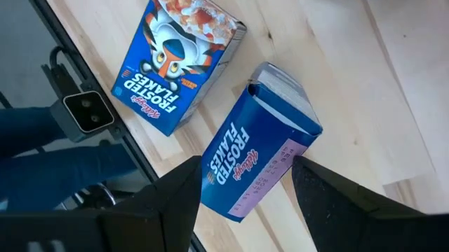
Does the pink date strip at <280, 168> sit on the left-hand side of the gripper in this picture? No
